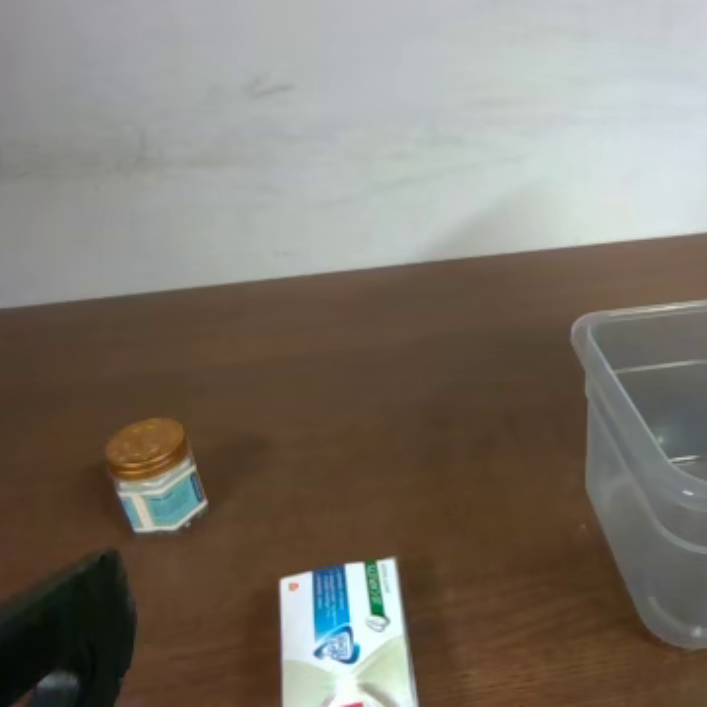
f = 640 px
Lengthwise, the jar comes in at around 0.059 meters.
